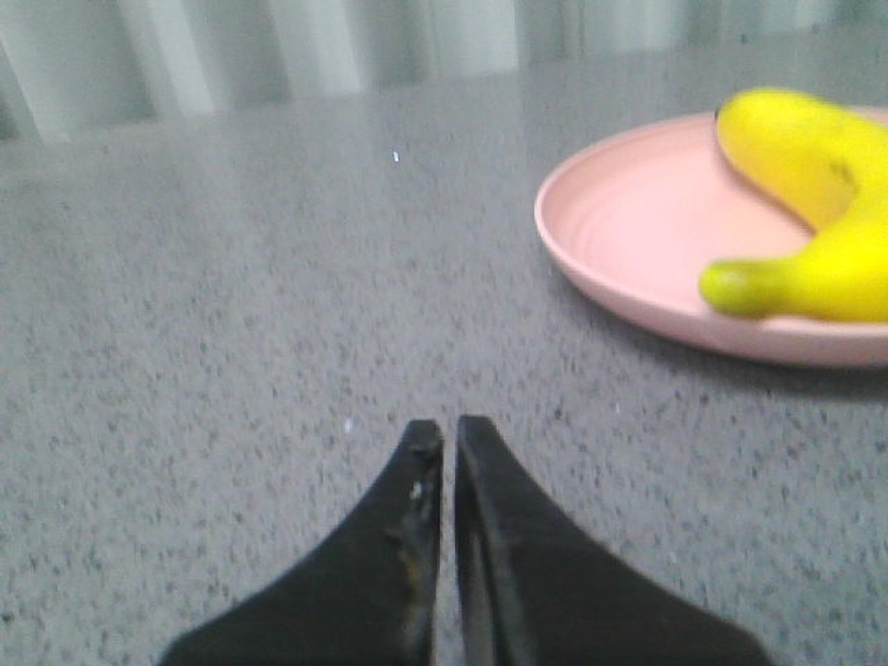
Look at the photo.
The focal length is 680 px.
measured fingertip distance to the plate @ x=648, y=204 ... 25 centimetres
L/R of the banana w.r.t. gripper ... Right
gripper advance needed to reach the banana ... 18 centimetres
